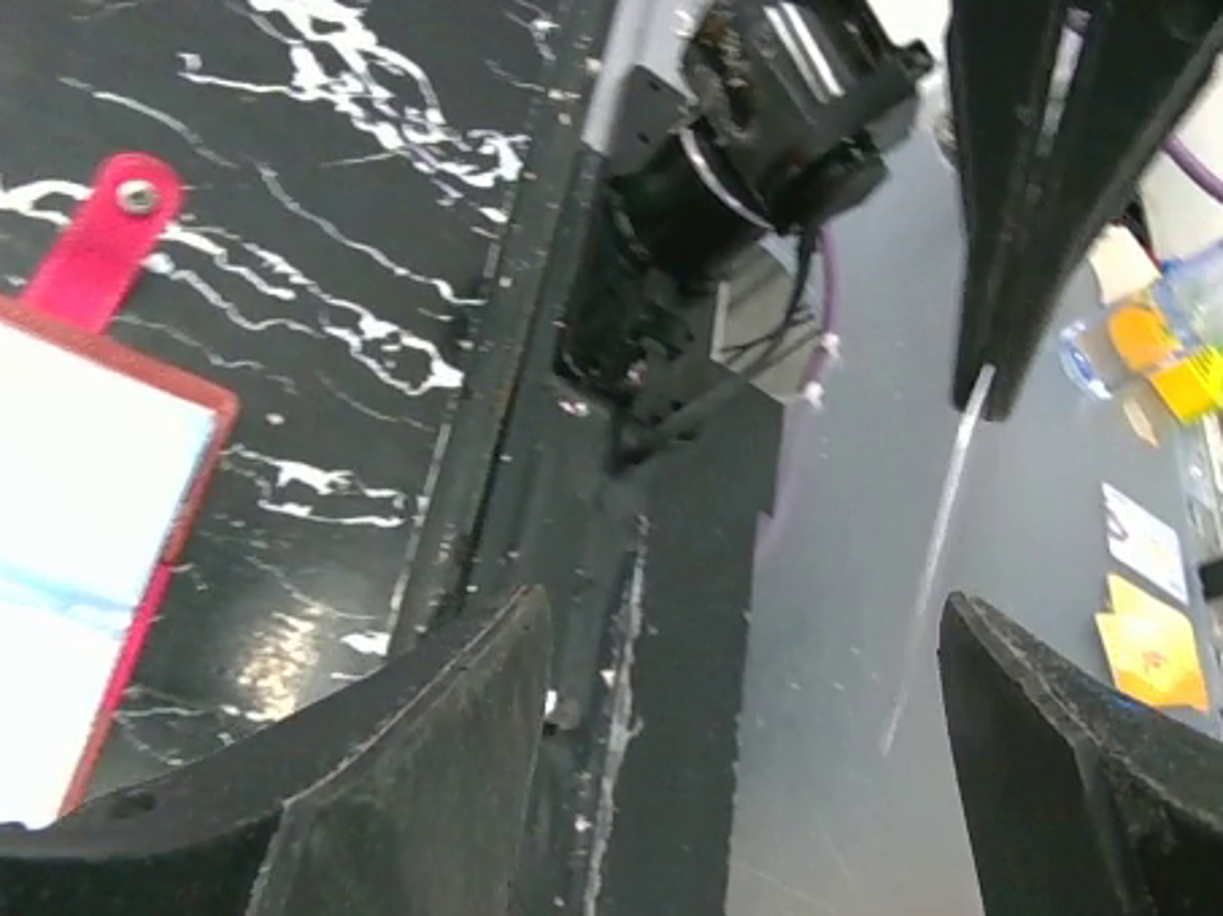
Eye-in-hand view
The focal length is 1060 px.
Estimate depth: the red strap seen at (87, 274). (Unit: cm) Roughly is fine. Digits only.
31
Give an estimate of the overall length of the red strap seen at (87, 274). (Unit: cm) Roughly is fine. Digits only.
5
